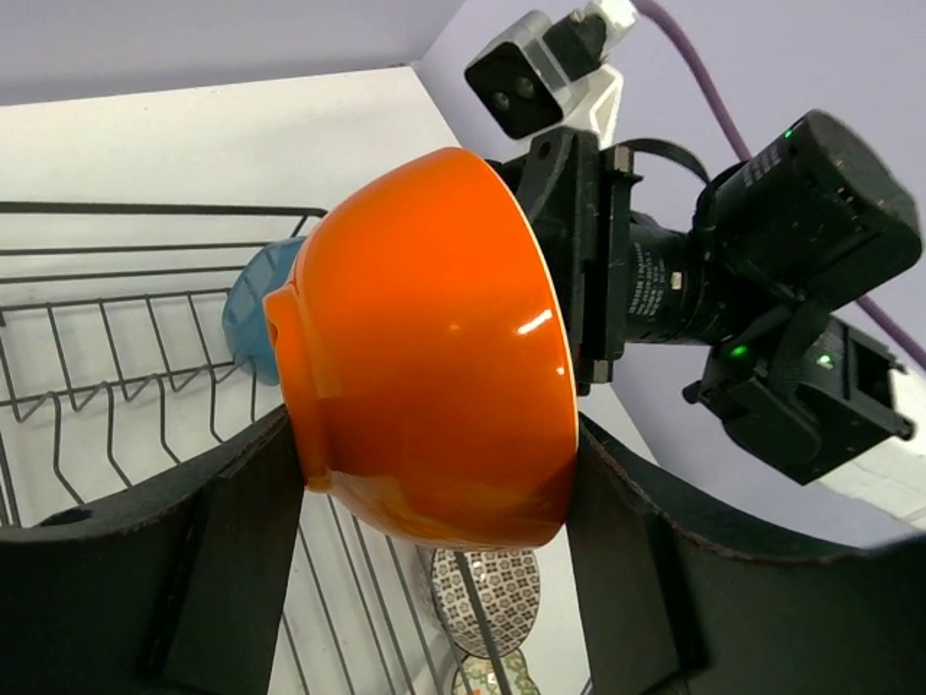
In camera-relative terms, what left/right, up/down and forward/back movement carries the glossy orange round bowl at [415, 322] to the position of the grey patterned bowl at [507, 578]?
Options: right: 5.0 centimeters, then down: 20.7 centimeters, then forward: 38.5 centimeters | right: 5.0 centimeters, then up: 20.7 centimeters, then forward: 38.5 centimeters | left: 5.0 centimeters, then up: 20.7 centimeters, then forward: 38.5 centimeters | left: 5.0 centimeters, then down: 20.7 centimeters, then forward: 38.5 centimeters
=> right: 5.0 centimeters, then down: 20.7 centimeters, then forward: 38.5 centimeters
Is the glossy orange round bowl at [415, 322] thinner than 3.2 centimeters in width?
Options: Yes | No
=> No
